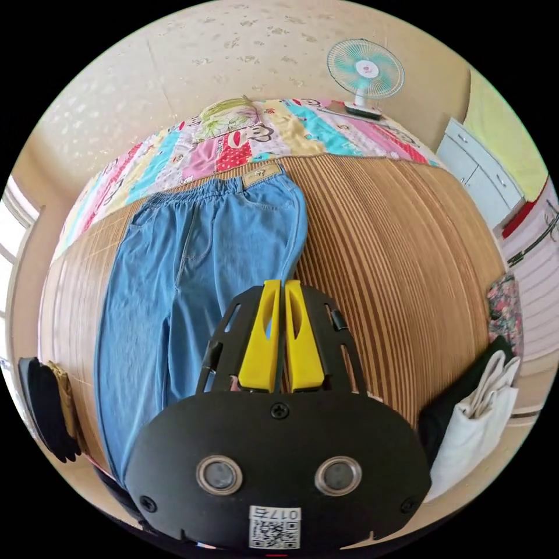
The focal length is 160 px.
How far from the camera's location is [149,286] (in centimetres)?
24.3

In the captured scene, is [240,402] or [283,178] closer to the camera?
[240,402]

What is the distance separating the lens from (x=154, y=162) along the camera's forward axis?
0.42m

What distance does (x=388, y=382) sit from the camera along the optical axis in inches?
6.93

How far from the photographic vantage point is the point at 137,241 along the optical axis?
10.88 inches

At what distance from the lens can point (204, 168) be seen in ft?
1.18

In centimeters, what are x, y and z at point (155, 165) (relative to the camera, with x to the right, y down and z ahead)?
(-47.6, -45.7, 40.9)

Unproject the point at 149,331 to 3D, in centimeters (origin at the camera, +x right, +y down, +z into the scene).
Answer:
(-22.0, 7.6, 21.6)

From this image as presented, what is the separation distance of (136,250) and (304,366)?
40.0 cm

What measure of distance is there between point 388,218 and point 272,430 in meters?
0.35

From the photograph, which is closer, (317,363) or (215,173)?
(317,363)

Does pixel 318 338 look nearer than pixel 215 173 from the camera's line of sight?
Yes

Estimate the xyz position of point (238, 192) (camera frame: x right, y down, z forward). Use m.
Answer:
(-0.082, -0.183, 0.285)

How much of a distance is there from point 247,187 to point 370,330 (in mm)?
331

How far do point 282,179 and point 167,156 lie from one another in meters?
0.56

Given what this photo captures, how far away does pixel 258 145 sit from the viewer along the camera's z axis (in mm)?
379

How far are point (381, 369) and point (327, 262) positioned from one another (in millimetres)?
174

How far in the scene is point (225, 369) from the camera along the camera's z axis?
6.2 centimetres

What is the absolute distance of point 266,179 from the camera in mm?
281

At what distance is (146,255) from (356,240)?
39.8cm

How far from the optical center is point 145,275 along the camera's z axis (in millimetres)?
250

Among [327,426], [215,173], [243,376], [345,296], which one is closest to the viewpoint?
[327,426]

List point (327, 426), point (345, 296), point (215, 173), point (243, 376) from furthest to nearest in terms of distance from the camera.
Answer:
point (215, 173) → point (345, 296) → point (243, 376) → point (327, 426)
